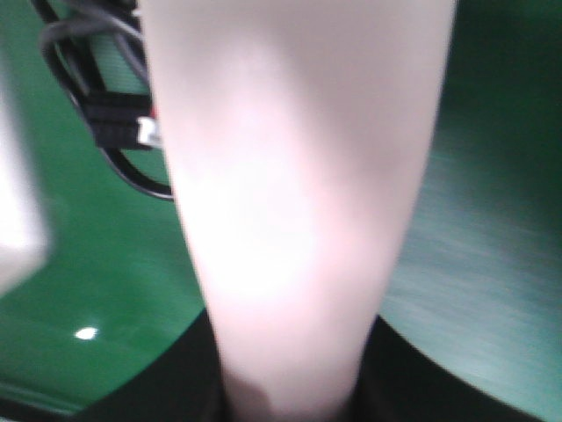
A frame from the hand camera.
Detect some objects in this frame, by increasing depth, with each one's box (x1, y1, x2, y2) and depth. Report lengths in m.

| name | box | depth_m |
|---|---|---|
| black cable | [40, 16, 108, 119] | 0.150 |
| black cable | [112, 33, 149, 85] | 0.151 |
| white object | [137, 117, 162, 149] | 0.153 |
| black cable | [101, 149, 173, 200] | 0.168 |
| black cable | [31, 0, 104, 92] | 0.171 |

